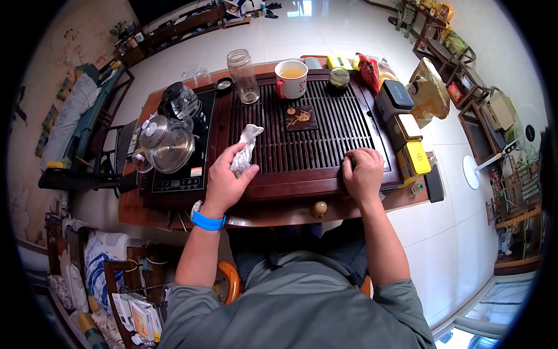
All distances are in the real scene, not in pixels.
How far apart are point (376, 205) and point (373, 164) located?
3.49 inches

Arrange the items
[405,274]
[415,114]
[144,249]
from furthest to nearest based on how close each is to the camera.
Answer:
[144,249] → [415,114] → [405,274]

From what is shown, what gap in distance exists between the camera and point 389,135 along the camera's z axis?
0.438 meters

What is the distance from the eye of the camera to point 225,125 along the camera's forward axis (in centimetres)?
49.2

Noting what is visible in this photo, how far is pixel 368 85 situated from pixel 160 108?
2.185ft

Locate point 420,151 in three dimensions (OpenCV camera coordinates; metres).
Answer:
(0.364, -0.053, 0.357)

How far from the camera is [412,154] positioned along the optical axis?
1.169 ft

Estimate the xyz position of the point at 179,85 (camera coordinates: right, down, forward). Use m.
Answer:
(-0.304, -0.261, 0.424)

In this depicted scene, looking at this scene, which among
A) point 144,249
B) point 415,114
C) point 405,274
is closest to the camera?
point 405,274

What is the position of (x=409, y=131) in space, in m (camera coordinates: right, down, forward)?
(0.343, -0.109, 0.376)

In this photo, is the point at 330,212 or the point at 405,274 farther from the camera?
the point at 330,212

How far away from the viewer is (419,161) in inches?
13.72

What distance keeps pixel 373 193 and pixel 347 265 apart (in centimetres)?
31.6

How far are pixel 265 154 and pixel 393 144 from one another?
1.169 feet

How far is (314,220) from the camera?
45.7 centimetres

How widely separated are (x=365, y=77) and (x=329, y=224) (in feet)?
3.015

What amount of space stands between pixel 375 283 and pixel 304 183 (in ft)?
0.976

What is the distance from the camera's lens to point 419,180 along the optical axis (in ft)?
1.529

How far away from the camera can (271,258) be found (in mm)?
525

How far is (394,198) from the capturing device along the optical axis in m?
0.446

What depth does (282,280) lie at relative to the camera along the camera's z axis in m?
0.356

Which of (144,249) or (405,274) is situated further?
(144,249)
